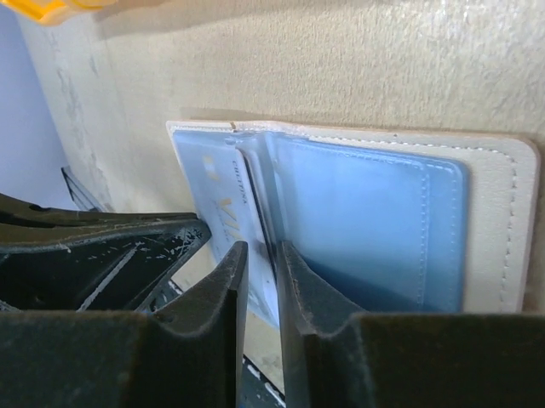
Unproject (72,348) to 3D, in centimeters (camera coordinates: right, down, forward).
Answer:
(-1.7, 1.3, 3.1)

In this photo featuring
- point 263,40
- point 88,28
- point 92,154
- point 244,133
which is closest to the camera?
point 263,40

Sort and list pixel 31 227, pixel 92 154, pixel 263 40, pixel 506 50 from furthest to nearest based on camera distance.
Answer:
pixel 92 154 → pixel 31 227 → pixel 263 40 → pixel 506 50

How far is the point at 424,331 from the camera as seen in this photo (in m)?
0.033

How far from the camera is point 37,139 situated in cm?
59.9

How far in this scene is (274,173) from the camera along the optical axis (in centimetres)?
13.8

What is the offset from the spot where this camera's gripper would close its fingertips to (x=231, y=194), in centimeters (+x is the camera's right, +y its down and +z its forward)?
(-1.4, -2.2, 1.5)

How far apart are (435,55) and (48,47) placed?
1.486 feet

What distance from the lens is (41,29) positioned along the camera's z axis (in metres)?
0.404

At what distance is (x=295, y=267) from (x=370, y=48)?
2.49 inches

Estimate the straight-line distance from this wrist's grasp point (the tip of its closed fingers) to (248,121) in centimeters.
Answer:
5.1

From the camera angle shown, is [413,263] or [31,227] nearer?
[413,263]

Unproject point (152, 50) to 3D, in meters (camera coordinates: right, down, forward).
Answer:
(-0.063, -0.080, 0.193)

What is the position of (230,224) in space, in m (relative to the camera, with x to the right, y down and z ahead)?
(-0.020, 0.010, 0.175)

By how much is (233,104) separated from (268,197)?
0.040 meters

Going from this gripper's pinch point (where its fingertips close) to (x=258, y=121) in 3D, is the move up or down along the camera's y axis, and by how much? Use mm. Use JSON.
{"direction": "up", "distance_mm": 48}

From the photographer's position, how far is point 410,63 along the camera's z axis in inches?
3.34

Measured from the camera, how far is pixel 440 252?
0.303 feet

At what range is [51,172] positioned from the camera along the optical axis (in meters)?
0.628

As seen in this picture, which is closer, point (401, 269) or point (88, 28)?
point (401, 269)

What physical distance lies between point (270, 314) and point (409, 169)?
0.368ft

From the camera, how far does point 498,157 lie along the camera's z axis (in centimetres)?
7.5

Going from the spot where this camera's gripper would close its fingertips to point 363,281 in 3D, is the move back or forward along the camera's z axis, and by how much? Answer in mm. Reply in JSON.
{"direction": "back", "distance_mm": 31}

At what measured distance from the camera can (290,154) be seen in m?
0.127

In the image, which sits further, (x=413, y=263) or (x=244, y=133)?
(x=244, y=133)

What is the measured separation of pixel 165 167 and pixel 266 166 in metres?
0.119
